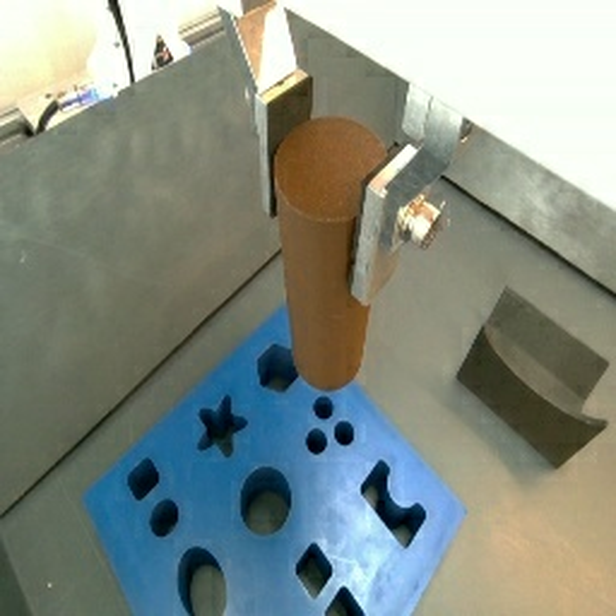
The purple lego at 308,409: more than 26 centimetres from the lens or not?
no purple lego in view
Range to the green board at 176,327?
green board not visible
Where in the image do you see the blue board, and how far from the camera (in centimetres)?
265,494, 36.1 centimetres
